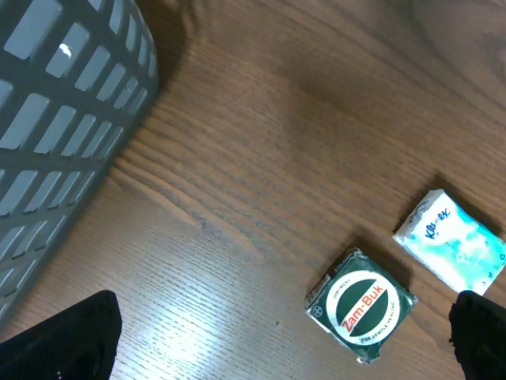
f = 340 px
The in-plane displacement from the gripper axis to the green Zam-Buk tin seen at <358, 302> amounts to 5.8 cm to the right and 11.9 cm down.
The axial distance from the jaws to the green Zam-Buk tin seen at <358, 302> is 12.6 cm.
